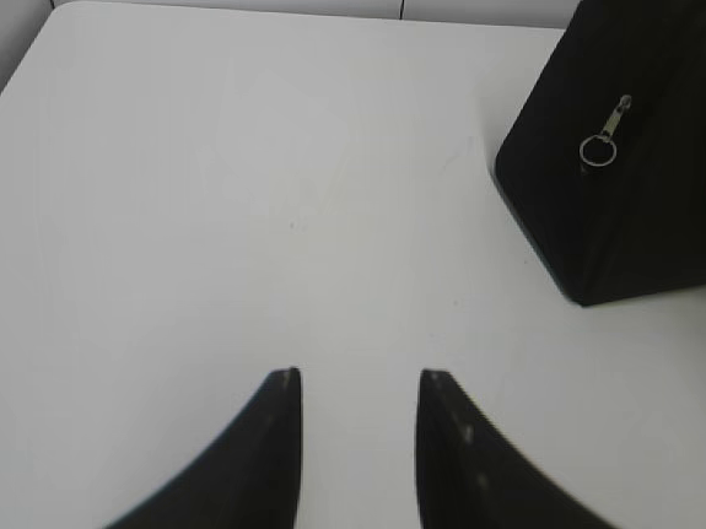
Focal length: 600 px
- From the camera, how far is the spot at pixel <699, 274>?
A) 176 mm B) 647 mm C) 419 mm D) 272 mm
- C)
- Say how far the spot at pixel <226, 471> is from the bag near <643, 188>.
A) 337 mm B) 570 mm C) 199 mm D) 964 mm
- A)
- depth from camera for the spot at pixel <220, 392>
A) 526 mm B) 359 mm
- B)
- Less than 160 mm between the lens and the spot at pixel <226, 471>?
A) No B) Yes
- B)
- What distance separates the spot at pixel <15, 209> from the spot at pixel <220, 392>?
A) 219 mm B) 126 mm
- A)
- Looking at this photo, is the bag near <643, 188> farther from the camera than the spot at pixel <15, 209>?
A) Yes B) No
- B)
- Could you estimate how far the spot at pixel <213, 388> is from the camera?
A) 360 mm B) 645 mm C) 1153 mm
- A)
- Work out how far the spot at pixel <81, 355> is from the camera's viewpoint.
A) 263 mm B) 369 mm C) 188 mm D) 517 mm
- B)
